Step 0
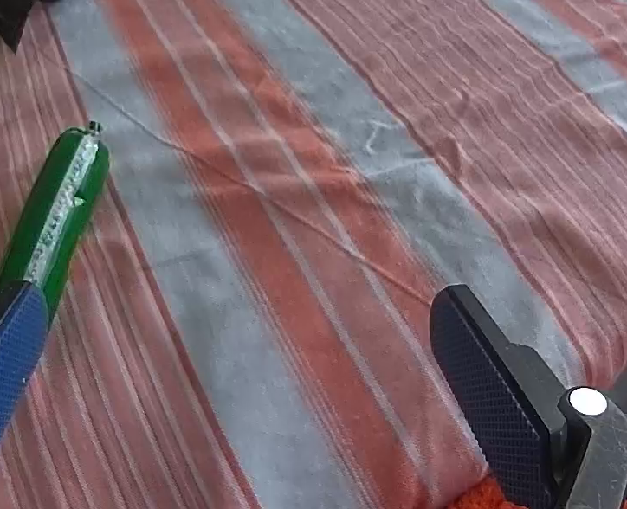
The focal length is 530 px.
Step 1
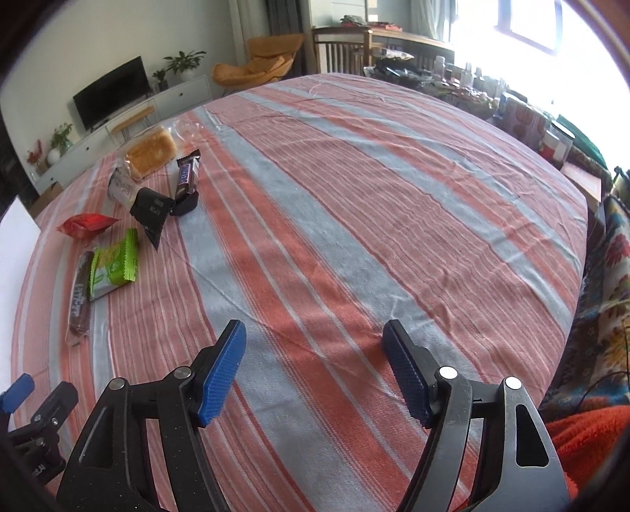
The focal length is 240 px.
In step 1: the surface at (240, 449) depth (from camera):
3 inches
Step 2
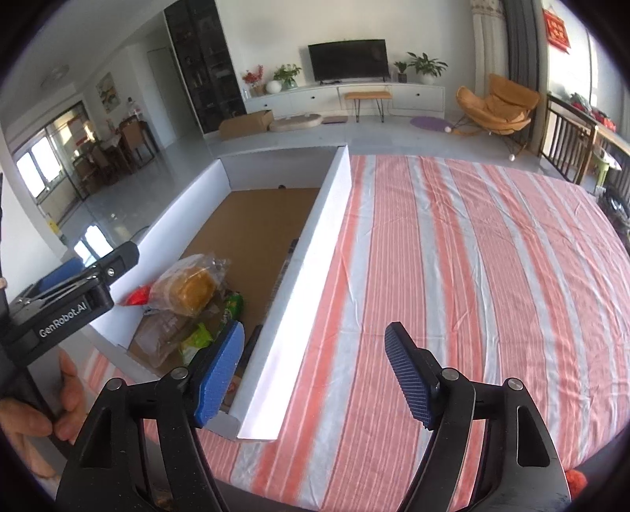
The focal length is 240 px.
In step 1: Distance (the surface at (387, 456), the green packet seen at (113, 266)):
9 inches
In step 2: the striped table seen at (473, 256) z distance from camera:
13 inches
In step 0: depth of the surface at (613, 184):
7 inches
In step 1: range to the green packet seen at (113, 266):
6 inches
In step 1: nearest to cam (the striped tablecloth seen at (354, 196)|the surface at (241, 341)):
the surface at (241, 341)
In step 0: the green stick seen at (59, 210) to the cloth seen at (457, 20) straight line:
7 inches
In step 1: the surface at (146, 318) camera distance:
5 inches
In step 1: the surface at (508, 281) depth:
5 inches
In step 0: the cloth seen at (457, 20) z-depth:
9 inches
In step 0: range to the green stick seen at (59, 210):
6 inches
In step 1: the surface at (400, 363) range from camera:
4 inches
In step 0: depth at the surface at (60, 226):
6 inches
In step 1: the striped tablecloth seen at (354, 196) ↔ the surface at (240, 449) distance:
7 inches
